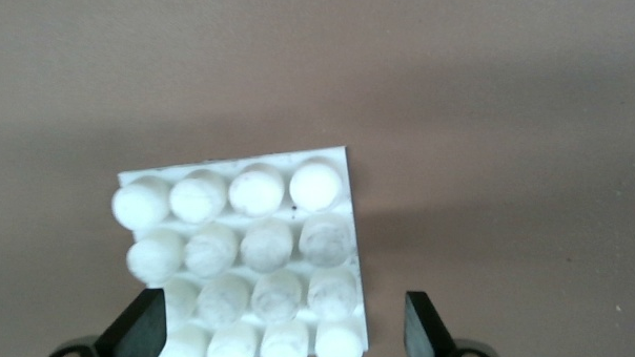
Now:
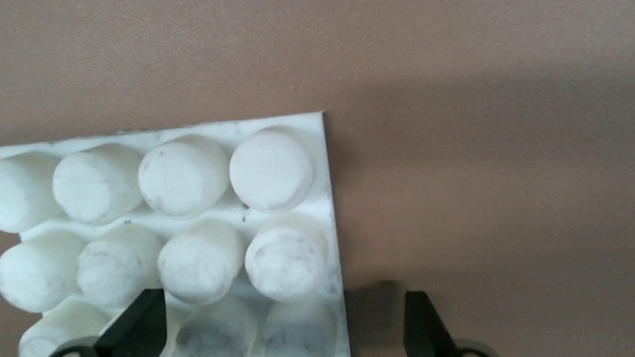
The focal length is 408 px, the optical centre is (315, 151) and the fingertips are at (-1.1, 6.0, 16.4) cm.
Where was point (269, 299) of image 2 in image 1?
[314, 268]
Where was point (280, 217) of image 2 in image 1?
[321, 216]
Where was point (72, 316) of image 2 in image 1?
[176, 287]
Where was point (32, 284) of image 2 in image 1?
[155, 265]
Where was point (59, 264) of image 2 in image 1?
[172, 251]
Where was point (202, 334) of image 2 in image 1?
[271, 293]
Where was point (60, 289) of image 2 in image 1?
[172, 268]
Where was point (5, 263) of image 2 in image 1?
[136, 251]
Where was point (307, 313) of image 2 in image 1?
[340, 276]
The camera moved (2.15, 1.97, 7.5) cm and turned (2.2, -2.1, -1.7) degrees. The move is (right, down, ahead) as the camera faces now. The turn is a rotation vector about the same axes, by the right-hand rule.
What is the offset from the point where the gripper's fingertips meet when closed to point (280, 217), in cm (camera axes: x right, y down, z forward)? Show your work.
Match in image 1: (321, 216)
Lens distortion: small
With the camera's turn undone = (321, 216) rotated by (-2.2, 2.1, 1.7) degrees = (334, 233)
Shift in x = 334 - 280 = 54 px
Pixels from centre = 334 - 315 = 19 px
Depth = (focal length * move right - pixels from centre * move ahead) / shift = (408 * 2.15 - 19 * 7.5) / 54 = (877.2 - 142.5) / 54 = 734.7 / 54 = 13.6 cm
Right of the camera = (x - centre x) * depth / focal length = (280 - 315) * 13.6 / 408 = -1.2 cm
Down from the camera = (y - centre y) * depth / focal length = (217 - 151) * 13.6 / 408 = 2.2 cm
Offset = (right, down, depth) - fingertips = (-1.2, 2.2, 13.6) - (-1.1, 6.0, 16.4) = (-0.1, -3.8, -2.8) cm
Would the fingertips close on that exact spot? no
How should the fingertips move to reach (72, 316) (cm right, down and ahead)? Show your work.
Match in image 1: (176, 287)
Lens distortion: small
With the camera's turn undone = (176, 287) rotated by (-2.2, 2.1, 1.7) degrees = (187, 299)
Shift in x = 187 - 72 = 115 px
Pixels from centre = 187 - 315 = -128 px
Depth = (focal length * move right - pixels from centre * move ahead) / shift = (408 * 2.15 - (-128) * 7.5) / 115 = (877.2 - (-960)) / 115 = 1837.2 / 115 = 16.0 cm
Right of the camera: about -9.7 cm
Down from the camera: about 6.6 cm
Offset = (right, down, depth) - fingertips = (-9.7, 6.6, 16.0) - (-1.1, 6.0, 16.4) = (-8.6, 0.6, -0.4) cm
Would the fingertips close on that exact spot? no
